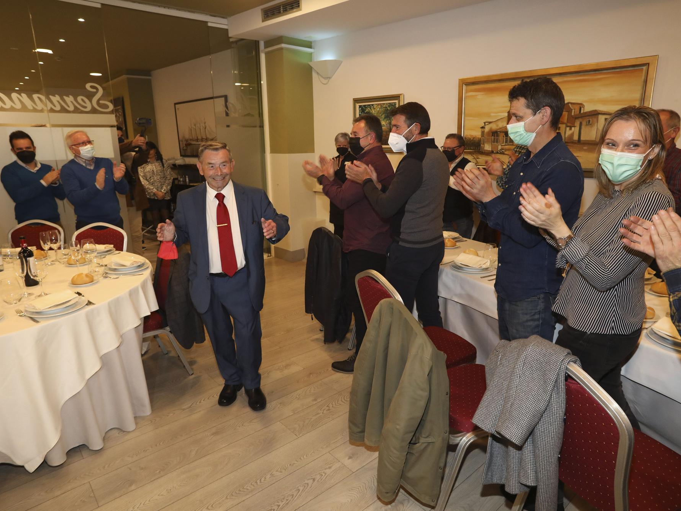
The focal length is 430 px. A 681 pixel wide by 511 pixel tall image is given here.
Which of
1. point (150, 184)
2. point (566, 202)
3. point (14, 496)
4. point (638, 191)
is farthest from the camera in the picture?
point (150, 184)

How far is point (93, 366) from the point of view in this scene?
2.28 meters

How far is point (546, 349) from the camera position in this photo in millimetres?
1308

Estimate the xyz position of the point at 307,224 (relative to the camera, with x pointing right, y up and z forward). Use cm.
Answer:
(-49, 47, 648)

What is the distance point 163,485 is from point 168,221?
1.42 m

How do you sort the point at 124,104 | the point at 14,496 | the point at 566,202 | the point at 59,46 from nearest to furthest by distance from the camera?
the point at 566,202 < the point at 14,496 < the point at 59,46 < the point at 124,104

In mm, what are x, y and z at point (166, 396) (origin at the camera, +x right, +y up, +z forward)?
(-1228, -996, 3046)

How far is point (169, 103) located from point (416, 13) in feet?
18.8

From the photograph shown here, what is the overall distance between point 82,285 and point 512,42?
4273 millimetres

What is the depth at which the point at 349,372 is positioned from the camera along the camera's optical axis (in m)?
3.34

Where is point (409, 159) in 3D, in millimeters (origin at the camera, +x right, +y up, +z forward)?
(421, 583, 2594)

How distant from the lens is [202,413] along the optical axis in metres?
2.85

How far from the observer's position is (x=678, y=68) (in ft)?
10.7

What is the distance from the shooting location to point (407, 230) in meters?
2.71

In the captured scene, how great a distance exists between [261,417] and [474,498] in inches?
53.5

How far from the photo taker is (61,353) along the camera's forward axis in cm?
217

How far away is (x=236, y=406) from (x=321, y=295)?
44.4 inches

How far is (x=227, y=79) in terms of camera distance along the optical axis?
612 cm

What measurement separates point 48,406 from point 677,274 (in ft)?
8.61

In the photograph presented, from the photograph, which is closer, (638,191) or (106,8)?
(638,191)

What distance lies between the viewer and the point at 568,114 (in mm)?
3901

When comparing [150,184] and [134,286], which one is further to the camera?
[150,184]

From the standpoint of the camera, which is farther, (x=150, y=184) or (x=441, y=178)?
(x=150, y=184)
